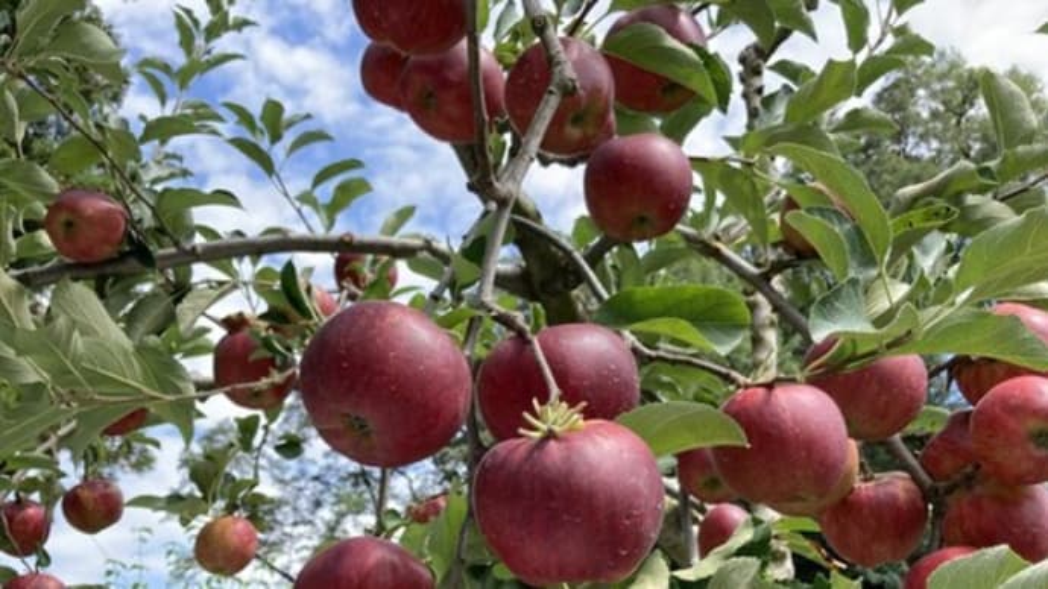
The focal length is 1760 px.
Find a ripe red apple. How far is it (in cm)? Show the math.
Location: (570, 504)
Edges: (474, 512), (661, 497)
Size in the image = sqrt((661 - 474)^2 + (512 - 497)^2) = 188 px
Real size ≈ 7.3 cm
Depth = focal length * real size / size in the image = 1760 * 7.3 / 188 = 68.3 cm
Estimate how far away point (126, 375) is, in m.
0.79
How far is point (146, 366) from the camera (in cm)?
80.2
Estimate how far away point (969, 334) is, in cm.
79.4
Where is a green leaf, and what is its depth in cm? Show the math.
Location: (681, 314)
Edges: (600, 307), (749, 322)
Size in the image = sqrt((749 - 600)^2 + (322 - 307)^2) = 150 px
Real size ≈ 7.2 cm
Depth = focal length * real size / size in the image = 1760 * 7.2 / 150 = 84.5 cm
